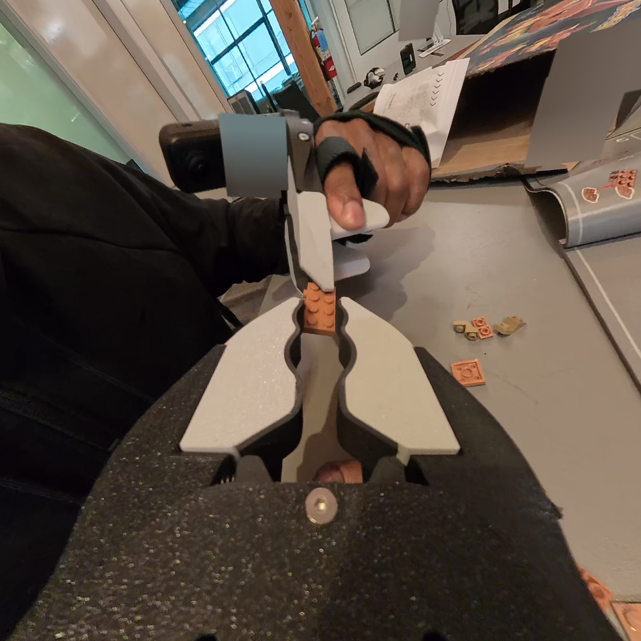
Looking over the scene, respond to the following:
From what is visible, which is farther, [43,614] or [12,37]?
[12,37]

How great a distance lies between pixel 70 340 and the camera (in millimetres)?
198

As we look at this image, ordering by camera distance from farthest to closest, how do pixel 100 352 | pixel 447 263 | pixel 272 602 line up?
pixel 447 263
pixel 100 352
pixel 272 602

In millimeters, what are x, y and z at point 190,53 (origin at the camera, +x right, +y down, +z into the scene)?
(-1508, -3099, 3118)

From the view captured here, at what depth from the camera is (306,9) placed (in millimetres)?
4305

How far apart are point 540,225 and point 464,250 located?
0.186 ft

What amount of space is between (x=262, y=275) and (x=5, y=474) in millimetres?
318

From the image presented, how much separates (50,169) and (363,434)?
0.38m

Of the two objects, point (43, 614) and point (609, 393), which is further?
point (609, 393)

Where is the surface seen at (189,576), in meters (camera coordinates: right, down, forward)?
(-0.020, 0.039, 0.041)

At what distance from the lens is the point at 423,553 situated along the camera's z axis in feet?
0.14

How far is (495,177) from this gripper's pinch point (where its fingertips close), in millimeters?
287

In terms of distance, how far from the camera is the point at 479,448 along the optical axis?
0.210 ft

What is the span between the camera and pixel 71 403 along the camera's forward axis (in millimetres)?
177

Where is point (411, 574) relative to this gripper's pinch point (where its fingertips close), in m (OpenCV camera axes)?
(0.014, 0.049, -0.102)

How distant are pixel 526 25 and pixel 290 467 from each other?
597mm

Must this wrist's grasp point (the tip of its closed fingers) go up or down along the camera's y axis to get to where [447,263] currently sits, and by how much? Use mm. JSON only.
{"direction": "up", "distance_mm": 42}

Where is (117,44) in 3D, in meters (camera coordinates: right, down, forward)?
(-1.700, -2.312, 2.251)

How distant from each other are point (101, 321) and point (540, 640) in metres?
0.28

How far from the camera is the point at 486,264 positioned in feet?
0.72

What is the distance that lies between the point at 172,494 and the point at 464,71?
1.493ft

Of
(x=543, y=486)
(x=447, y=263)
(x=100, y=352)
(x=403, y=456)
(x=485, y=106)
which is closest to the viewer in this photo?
(x=403, y=456)

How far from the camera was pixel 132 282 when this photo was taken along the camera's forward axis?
0.848ft

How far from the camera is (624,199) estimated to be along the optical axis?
0.16 metres

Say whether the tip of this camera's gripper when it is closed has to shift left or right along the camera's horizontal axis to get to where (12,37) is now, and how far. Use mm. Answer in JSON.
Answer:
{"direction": "left", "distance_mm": 1860}

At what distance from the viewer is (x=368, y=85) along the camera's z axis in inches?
70.75
